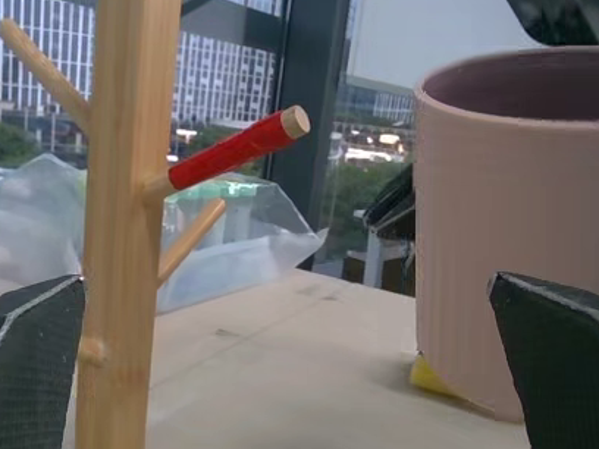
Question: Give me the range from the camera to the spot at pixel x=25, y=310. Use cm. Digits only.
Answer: 7.1

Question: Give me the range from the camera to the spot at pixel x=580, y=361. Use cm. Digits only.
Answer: 7.8

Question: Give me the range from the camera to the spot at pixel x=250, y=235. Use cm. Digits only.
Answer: 72.1

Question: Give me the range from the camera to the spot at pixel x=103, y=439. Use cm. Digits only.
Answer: 21.1

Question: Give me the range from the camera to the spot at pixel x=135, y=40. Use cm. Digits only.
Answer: 18.5

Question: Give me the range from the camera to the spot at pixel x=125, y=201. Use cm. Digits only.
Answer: 19.4

